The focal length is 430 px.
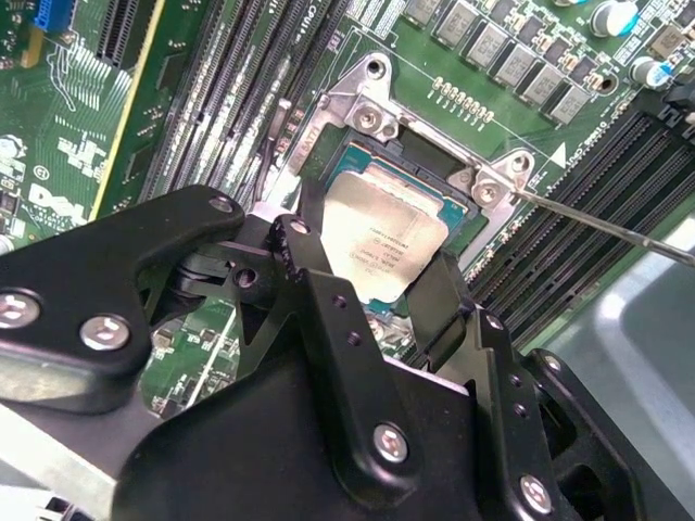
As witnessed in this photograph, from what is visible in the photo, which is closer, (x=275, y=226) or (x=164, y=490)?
(x=164, y=490)

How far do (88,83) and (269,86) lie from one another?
58mm

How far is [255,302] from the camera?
110mm

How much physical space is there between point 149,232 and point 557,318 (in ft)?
0.51

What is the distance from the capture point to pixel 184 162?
145 mm

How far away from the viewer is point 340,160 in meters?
0.14

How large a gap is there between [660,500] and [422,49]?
0.12 metres

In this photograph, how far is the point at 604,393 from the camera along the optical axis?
15.0 cm

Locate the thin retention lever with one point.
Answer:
(608, 226)

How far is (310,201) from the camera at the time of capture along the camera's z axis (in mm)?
133

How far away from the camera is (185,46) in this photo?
0.391 ft

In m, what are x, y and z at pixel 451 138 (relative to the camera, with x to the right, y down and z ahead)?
(0.034, -0.039, 0.139)

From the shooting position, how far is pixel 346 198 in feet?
0.47

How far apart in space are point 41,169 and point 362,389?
0.481 feet

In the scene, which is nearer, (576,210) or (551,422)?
(551,422)

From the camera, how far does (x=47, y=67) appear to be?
13.3cm

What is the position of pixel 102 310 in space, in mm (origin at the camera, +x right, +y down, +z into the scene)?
(-37, 8, 65)

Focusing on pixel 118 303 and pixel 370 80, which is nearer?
pixel 118 303
